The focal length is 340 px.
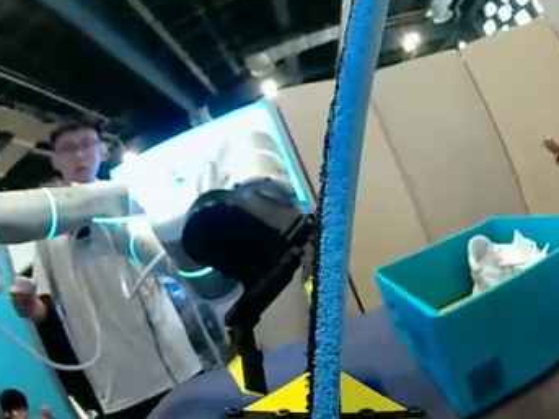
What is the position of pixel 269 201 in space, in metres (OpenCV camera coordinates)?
(-0.010, -0.008, 0.351)

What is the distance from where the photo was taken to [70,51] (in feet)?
12.301

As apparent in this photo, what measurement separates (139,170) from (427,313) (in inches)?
75.01

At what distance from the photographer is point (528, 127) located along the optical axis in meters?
1.933

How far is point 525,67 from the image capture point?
6.164ft

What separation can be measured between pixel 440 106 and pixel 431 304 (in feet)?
6.310

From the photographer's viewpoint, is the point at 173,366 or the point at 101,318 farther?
the point at 173,366

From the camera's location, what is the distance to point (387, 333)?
662 mm

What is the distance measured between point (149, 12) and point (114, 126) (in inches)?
92.67

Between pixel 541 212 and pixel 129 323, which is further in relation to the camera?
pixel 541 212

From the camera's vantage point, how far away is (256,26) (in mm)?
5084

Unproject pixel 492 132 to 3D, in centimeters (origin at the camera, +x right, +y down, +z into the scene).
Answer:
(148.9, -59.3, 206.8)

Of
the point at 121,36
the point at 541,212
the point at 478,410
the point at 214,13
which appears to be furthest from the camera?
the point at 214,13

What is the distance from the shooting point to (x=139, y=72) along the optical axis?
4.673 metres

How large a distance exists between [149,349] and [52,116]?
5231 millimetres

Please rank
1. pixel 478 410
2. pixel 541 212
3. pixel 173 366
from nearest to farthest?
1. pixel 478 410
2. pixel 173 366
3. pixel 541 212

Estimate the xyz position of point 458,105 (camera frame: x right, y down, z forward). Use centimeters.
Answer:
(122.9, -77.4, 211.3)

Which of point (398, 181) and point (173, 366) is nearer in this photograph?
point (173, 366)

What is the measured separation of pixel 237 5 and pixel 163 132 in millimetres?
2581

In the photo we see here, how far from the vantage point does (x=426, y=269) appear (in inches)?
25.54

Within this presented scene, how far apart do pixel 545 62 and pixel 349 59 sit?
9.067 feet

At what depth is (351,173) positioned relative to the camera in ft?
0.222

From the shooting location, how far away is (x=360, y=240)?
2010 mm
